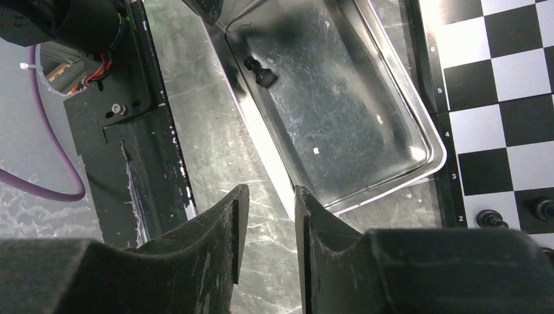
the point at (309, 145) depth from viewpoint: 251 mm
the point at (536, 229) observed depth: 196 mm
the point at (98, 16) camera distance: 256 mm
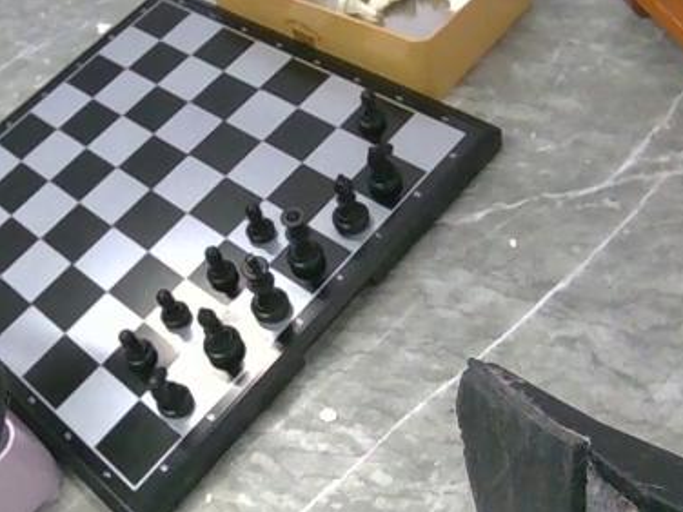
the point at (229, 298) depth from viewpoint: 403 mm
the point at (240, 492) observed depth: 359 mm
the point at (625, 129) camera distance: 448 mm
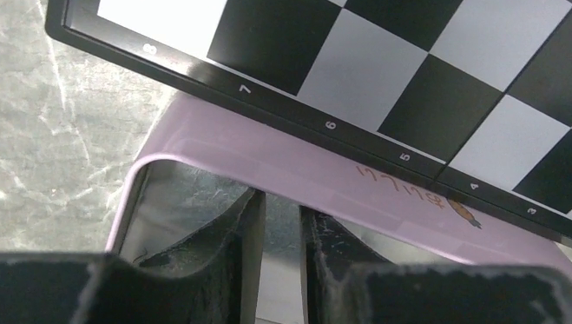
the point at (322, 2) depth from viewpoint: 108 mm
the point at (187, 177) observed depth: 156 mm
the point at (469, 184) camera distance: 145 mm
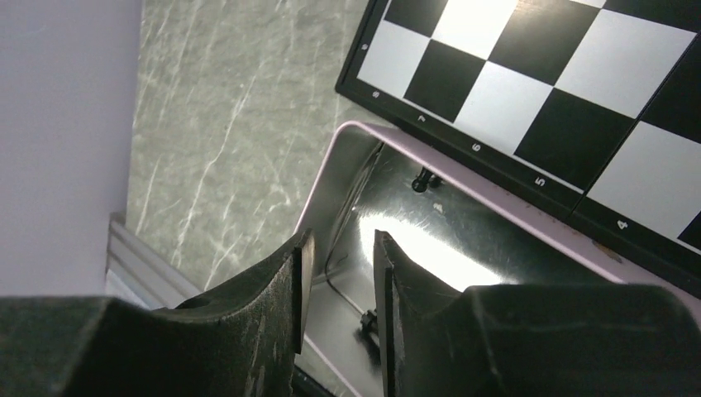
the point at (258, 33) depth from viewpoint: 274 mm
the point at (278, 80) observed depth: 263 mm
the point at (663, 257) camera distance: 130 mm
